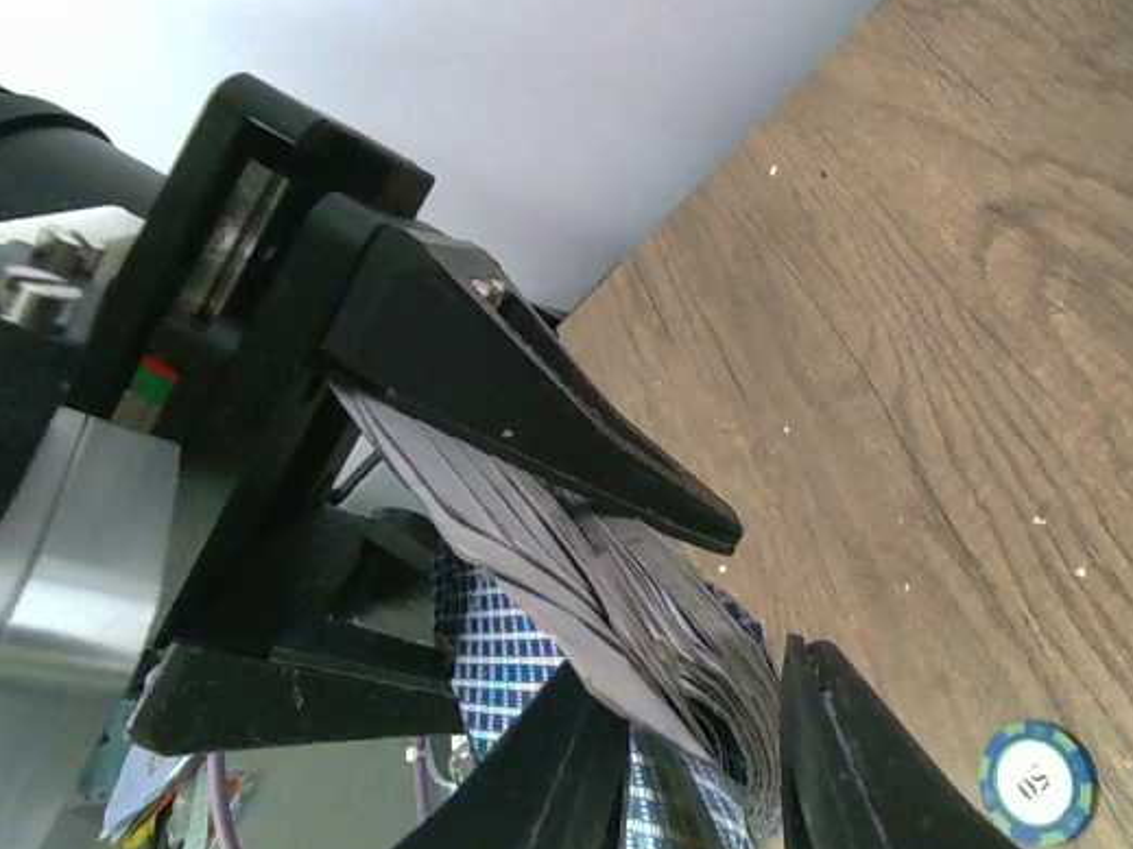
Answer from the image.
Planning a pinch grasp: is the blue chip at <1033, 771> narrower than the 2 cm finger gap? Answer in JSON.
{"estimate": false}
